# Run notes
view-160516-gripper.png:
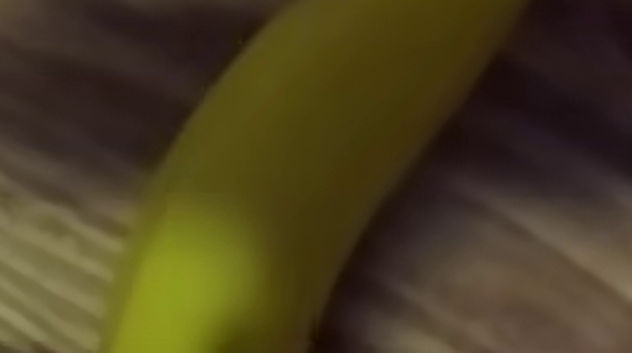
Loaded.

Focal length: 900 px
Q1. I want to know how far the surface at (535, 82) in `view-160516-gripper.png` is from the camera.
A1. 156 mm

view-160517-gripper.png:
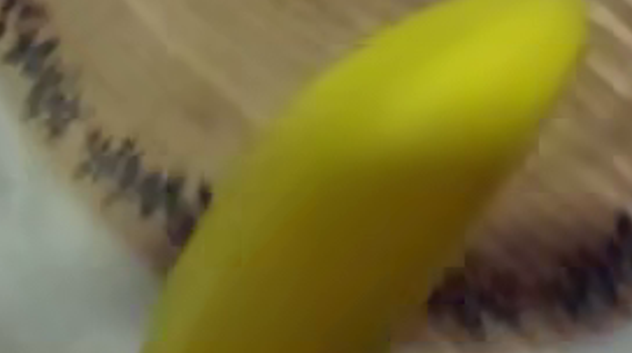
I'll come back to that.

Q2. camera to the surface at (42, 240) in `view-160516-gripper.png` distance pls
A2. 177 mm

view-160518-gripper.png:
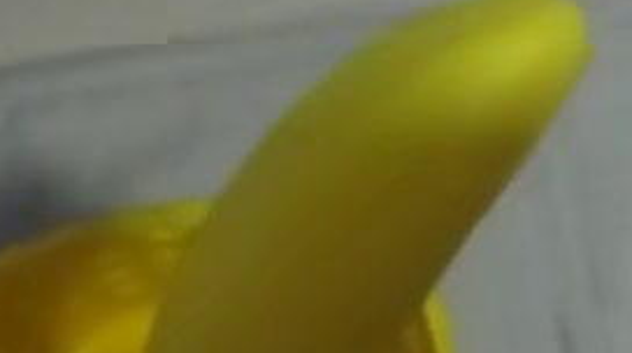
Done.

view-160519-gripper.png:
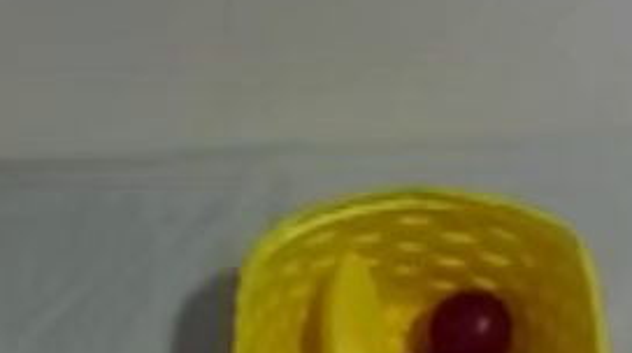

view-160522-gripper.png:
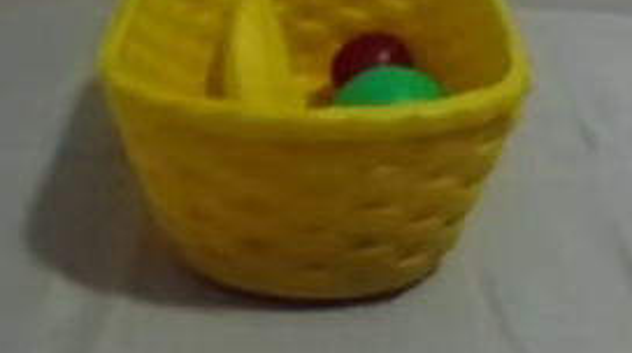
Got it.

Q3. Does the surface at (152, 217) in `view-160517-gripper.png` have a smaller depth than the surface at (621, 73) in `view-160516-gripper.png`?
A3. no

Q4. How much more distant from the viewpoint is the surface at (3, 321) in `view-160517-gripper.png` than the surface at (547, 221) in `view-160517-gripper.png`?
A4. 65 mm

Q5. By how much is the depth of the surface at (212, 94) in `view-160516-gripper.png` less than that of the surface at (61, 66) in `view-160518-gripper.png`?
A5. 292 mm

